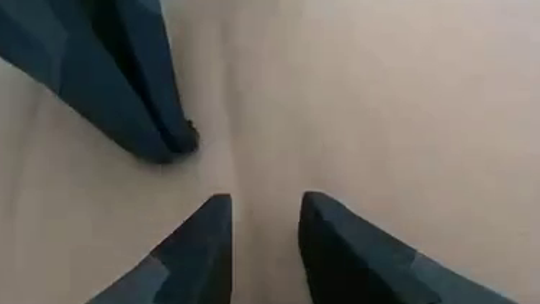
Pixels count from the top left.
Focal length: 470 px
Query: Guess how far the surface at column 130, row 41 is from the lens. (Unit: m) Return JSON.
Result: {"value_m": 0.109}
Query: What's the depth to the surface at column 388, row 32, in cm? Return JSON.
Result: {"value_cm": 15.4}
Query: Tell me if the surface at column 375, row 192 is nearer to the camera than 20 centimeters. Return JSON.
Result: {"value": true}
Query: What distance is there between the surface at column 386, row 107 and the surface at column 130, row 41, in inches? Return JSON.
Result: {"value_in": 2.9}
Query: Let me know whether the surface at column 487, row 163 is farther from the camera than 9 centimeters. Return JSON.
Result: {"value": true}
